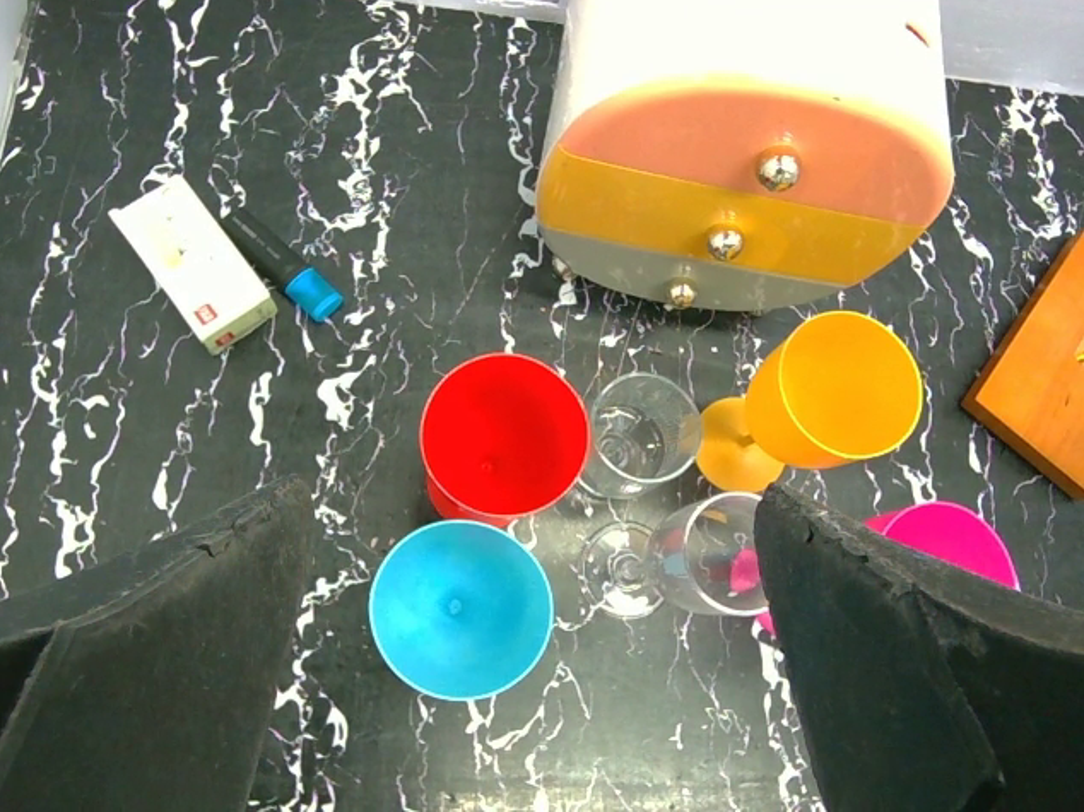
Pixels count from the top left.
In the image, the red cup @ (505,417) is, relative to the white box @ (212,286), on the right.
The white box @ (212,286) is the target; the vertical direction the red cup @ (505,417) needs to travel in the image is up.
